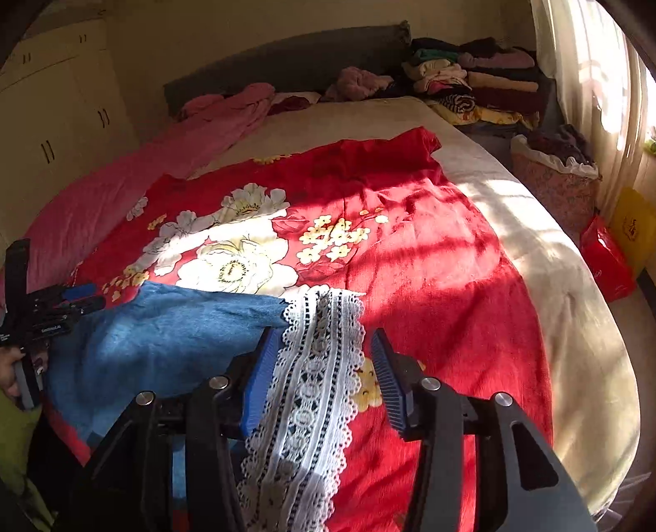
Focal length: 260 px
camera depth of the spot at pixel (493, 171) (millimeters): 429
depth offset the spot at pixel (345, 99) relative to the spot at pixel (198, 117) (millimeters): 308
direct distance the spot at pixel (358, 277)–the spot at pixel (493, 171) (millimeters): 422
depth order the spot at pixel (479, 208) vs the spot at pixel (358, 277) - farther: spot at pixel (479, 208)
the spot at pixel (467, 185) distance from viewpoint (millimeters): 383
